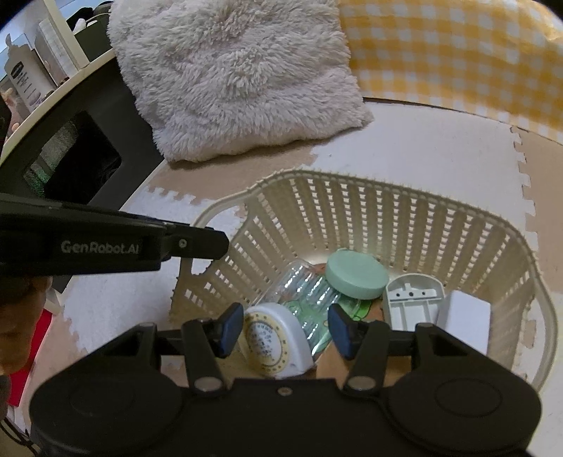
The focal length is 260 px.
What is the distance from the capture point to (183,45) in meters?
0.25

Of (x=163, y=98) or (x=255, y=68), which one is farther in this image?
(x=163, y=98)

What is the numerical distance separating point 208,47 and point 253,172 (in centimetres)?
18.9

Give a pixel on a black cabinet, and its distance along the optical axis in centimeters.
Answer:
(81,155), 33.9 centimeters

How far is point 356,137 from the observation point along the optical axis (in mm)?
339

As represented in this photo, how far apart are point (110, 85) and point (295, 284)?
0.47 metres

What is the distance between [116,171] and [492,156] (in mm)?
610

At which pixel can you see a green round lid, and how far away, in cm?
[355,274], 18.5 cm

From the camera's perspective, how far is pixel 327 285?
0.20 m

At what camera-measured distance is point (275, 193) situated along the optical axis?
7.54 inches

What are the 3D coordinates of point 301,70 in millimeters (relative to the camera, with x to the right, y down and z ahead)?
(17, -213, 271)

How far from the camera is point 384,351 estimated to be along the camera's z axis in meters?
0.07

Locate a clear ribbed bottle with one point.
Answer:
(306, 292)

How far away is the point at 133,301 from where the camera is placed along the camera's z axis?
0.29m

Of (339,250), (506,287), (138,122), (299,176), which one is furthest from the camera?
(138,122)

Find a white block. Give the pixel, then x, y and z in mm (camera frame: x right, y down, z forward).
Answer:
[465, 316], at (110, 45, 131)

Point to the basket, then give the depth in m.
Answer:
(387,214), 0.167 m

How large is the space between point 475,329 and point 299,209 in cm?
15.5

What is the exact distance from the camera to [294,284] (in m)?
0.21

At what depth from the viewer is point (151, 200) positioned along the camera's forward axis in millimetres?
408

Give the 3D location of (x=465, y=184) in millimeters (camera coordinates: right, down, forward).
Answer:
(200, -67, 240)

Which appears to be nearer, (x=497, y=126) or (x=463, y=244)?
(x=463, y=244)

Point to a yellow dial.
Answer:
[273,341]
